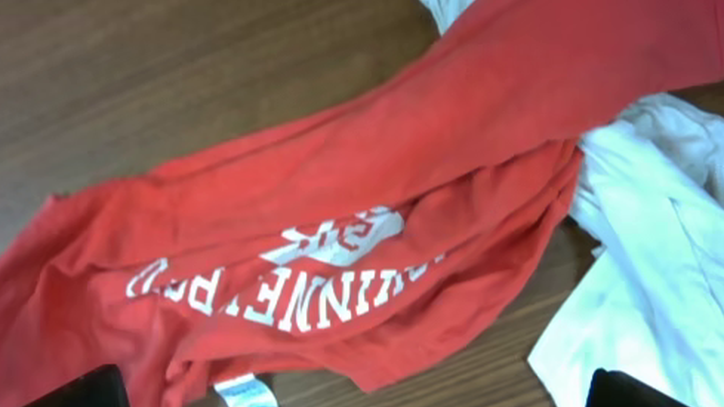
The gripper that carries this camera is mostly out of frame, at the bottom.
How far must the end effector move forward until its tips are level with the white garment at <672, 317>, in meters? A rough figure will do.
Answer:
0.18 m
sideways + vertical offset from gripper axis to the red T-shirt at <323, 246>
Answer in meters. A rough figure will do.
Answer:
0.03 m left and 0.09 m down
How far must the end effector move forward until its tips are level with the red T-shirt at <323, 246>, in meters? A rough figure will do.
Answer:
0.22 m
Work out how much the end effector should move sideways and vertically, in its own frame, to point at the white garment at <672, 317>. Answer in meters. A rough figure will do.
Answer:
0.19 m right and 0.11 m down
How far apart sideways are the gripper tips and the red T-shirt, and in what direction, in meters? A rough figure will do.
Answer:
0.03 m left
